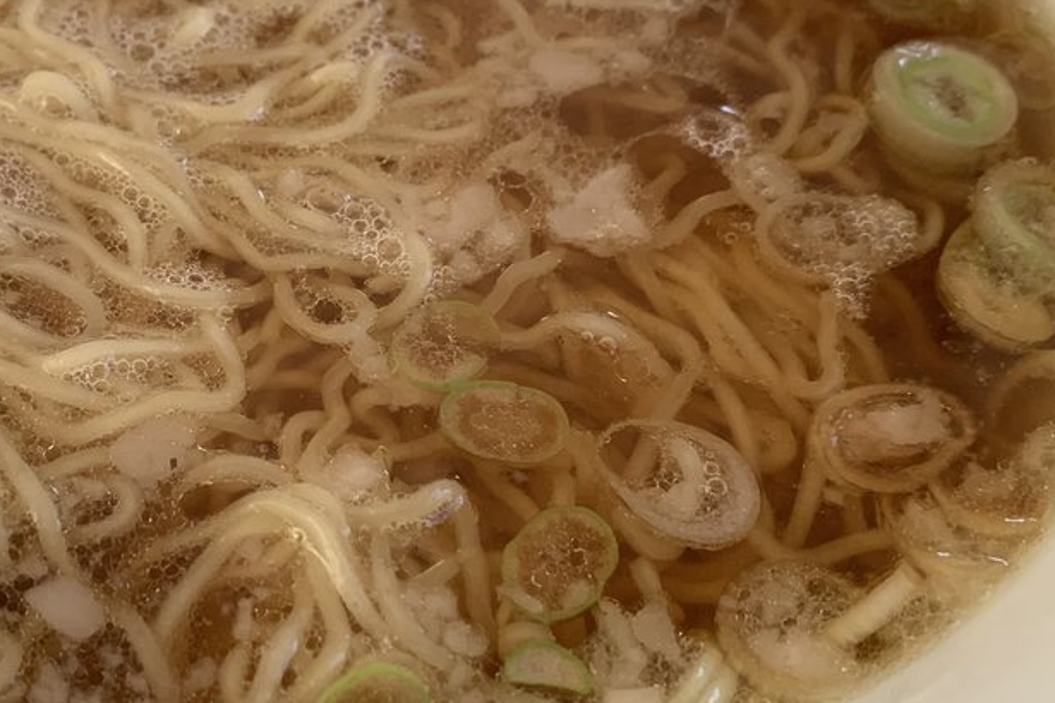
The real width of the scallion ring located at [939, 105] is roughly 1.5 centimeters.
